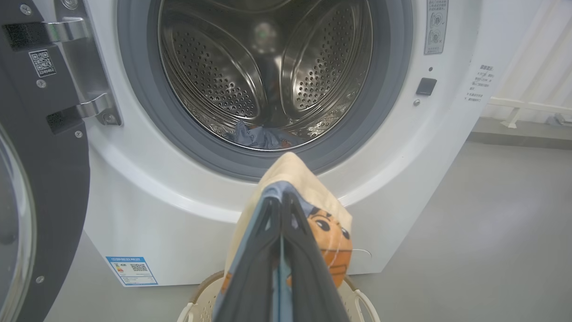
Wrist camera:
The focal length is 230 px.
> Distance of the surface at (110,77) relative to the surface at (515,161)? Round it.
about 163 centimeters
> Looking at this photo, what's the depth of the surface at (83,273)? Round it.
about 50 centimeters
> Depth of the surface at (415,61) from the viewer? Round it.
about 28 centimeters
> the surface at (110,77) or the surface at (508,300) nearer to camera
the surface at (110,77)
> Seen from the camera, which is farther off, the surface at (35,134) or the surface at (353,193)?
the surface at (353,193)
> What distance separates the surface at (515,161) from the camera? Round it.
about 113 centimeters
